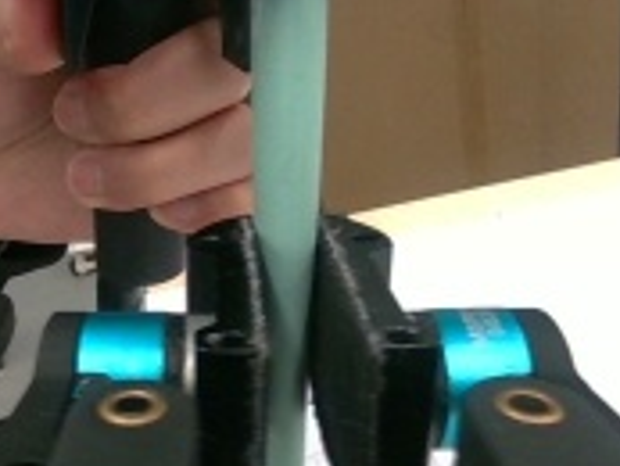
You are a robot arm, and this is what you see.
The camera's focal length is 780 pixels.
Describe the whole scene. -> Two black gripper jaws with shiny blue fittings sit on either side of an upright pale-green object. A person's hand is at the upper left, holding something black. Behind are a brown surface and a bright white area.
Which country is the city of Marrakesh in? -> Marrakesh is in Morocco.
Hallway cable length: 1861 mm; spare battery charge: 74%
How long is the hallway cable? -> 1861 mm
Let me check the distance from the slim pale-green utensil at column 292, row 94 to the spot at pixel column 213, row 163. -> I'd say 124mm.
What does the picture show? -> A black gripper with bright blue parts closes around a slim pale-green object, with a person's hand close by.
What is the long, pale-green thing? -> A slim, smooth strip or handle
